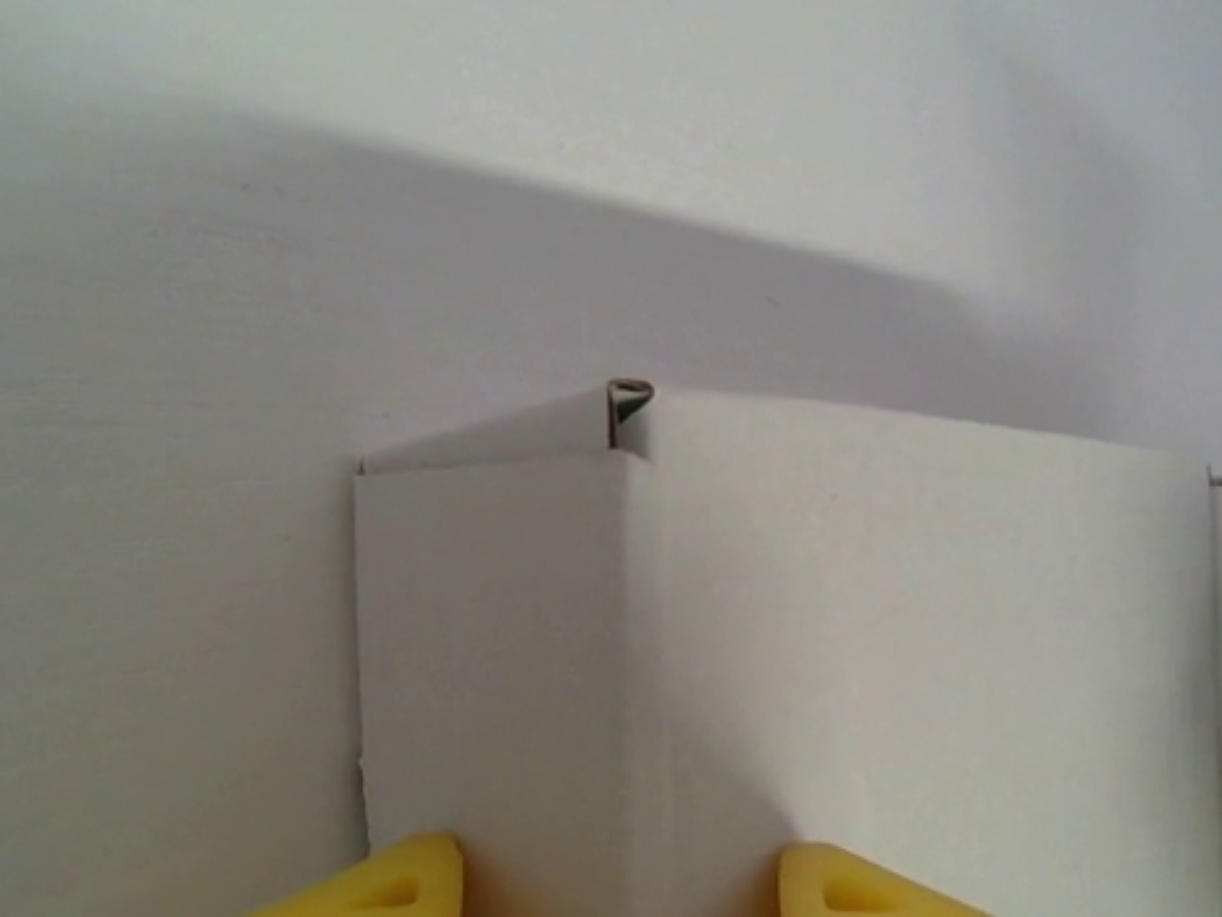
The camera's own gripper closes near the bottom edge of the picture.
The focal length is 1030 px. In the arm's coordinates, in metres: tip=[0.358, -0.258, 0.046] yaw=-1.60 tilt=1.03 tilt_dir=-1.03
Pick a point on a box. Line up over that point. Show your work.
Box: at (942, 650)
Going straight down, the gripper lands at: (352, 827)
Error right in the picture ~ 0.036 m
Error up in the picture ~ 0.021 m
Picture right, in the arm's axes = (cos(yaw), sin(yaw)) = (cos(-1.60), sin(-1.60)) = (-0.029, -1.000)
Picture up, in the arm's axes = (-sin(yaw), cos(yaw)) = (1.000, -0.029)
Move = error right * picture right + error up * picture up = 0.036 * (-0.029, -1.000) + 0.021 * (1.000, -0.029) = (0.020, -0.037) m
New position = tip + move = (0.358, -0.258) + (0.020, -0.037) = (0.378, -0.295) m
Length of the move = sqrt(0.020**2 + (-0.037)**2) = 0.042 m
Lined up before the move (within 0.02 m)? 0.042 >= 0.02, so no
